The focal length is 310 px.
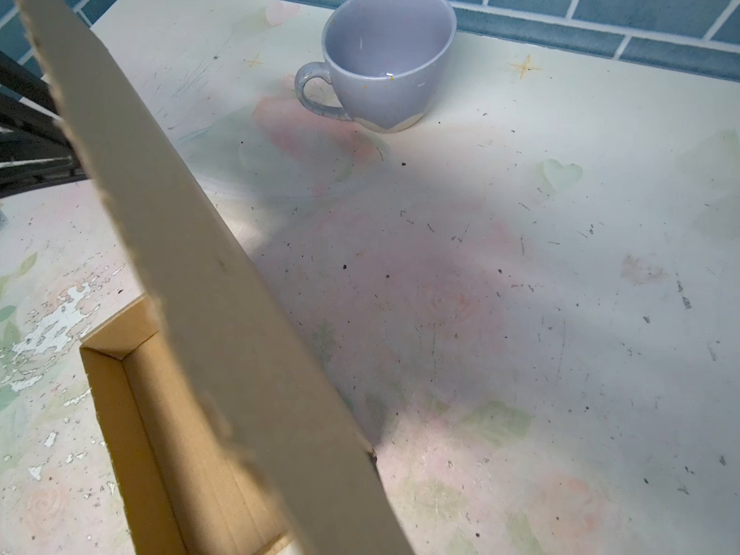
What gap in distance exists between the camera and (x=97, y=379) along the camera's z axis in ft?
0.77

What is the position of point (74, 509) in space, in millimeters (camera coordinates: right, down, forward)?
(-241, 176, 231)

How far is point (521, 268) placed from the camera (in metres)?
0.28

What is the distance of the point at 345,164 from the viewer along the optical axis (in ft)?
1.11

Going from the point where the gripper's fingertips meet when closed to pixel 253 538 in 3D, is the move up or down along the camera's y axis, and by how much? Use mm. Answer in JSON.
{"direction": "down", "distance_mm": 118}

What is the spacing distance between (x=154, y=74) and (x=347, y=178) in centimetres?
34.4

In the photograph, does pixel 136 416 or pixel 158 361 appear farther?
pixel 158 361

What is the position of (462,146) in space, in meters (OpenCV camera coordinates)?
(0.094, -0.124, 0.331)

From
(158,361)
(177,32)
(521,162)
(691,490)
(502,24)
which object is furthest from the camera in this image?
(177,32)

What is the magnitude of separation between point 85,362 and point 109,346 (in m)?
0.02

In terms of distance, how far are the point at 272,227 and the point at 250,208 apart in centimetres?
3.7

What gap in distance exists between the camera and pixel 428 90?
291 mm

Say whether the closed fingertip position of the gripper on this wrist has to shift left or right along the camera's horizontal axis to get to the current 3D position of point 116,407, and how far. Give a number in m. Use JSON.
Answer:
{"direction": "left", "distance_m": 0.197}

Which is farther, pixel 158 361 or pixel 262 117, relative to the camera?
pixel 262 117

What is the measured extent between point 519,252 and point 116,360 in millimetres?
370

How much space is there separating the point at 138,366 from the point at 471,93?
0.42m

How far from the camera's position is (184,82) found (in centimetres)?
41.9

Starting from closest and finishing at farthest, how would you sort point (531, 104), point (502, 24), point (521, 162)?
point (521, 162)
point (531, 104)
point (502, 24)

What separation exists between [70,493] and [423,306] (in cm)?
32.9

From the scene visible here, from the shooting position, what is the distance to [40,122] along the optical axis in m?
0.13

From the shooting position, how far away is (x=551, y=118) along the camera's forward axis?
1.097 feet

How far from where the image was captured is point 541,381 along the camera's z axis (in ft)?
0.79

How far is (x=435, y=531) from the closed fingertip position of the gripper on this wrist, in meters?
0.17

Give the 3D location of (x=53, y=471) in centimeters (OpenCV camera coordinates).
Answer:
(-27.2, 15.6, 24.4)

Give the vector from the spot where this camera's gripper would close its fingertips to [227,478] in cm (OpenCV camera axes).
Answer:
(-10.0, 8.7, 13.0)

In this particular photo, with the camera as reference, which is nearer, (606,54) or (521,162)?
(521,162)

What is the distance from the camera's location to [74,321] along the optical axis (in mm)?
297
